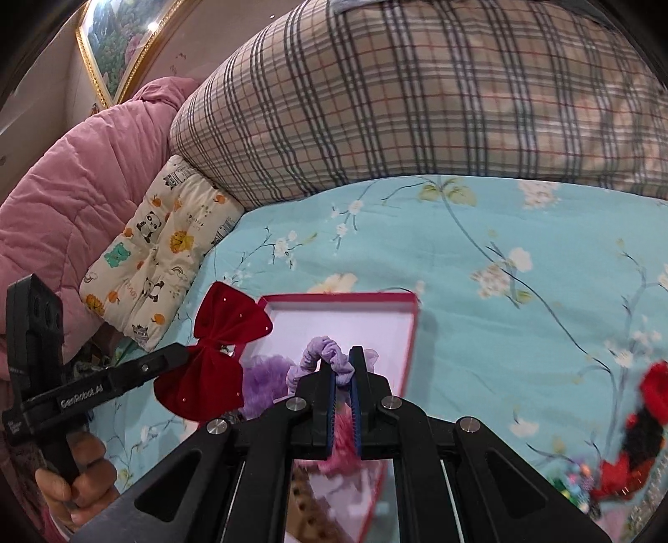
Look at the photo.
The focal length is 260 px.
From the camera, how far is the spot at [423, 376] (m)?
Roughly 0.221 metres.
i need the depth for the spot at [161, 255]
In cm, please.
The spot at [161, 255] sits about 50.8 centimetres away.
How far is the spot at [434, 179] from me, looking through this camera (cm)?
Approximately 32.2 centimetres.
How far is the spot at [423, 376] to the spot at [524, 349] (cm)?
10.3 centimetres
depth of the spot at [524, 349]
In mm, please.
The camera is 191 millimetres from the spot at [524, 349].
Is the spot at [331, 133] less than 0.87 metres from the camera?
yes
